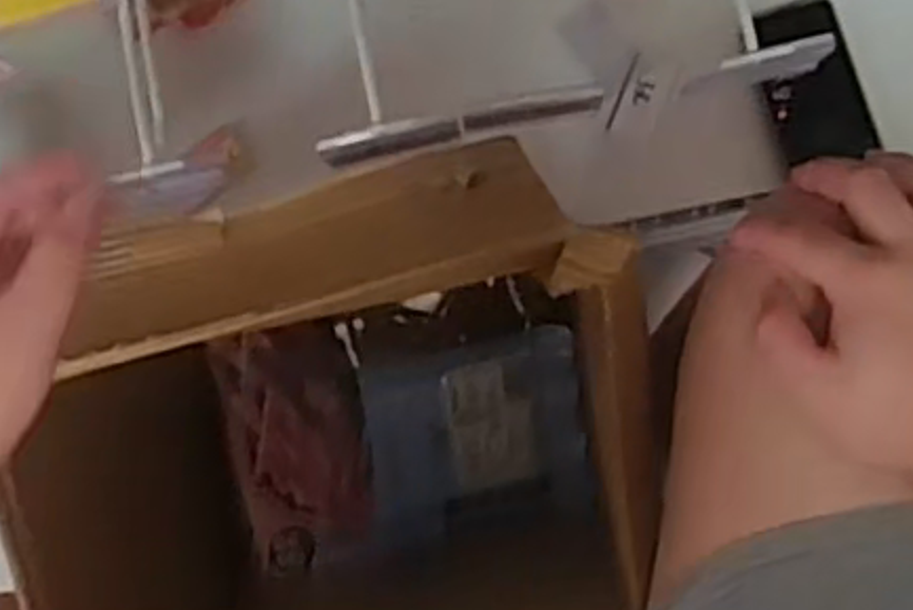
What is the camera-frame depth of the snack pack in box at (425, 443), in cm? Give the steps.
Edges: (229, 461), (583, 387)
Real size parallel to the image plane ≈ 27.8 cm
Size in the image = sqrt((583 - 229)^2 + (461 - 387)^2) = 362 px
Focal length ≈ 1180 px
Distance = focal length * real size / size in the image = 1180 * 27.8 / 362 = 90.6 cm
